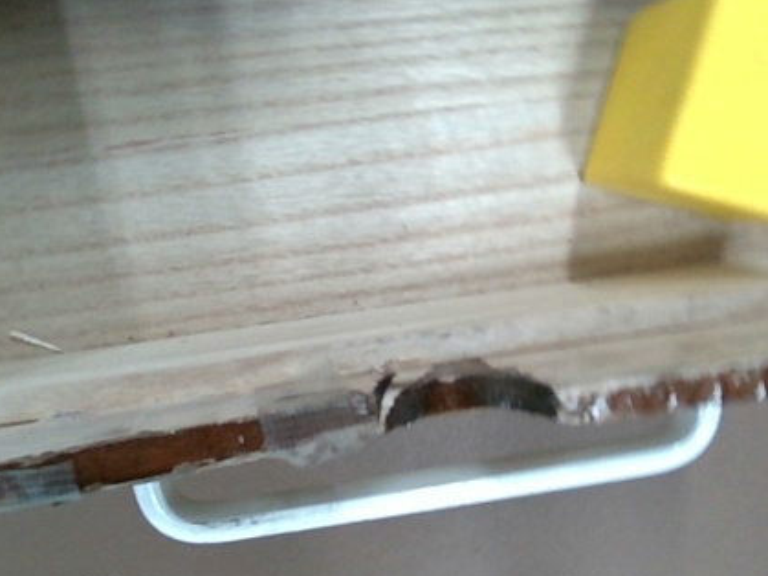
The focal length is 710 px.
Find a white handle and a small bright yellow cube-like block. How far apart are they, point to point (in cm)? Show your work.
White handle: at (186, 520), depth ≈ 19.4 cm
Small bright yellow cube-like block: at (748, 88), depth ≈ 16.3 cm
Offset in the image plane ≈ 17.5 cm
Depth offset = 19.4 - 16.3 = 3.1 cm
Straight-line distance = √(offset in the image plane² + depth offset²) = √(17.5² + 3.1²) = 17.8 cm
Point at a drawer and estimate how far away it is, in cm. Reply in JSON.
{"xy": [142, 180], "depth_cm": 20.0}
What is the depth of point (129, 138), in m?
0.198
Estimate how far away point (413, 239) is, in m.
0.212
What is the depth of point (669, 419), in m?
0.213
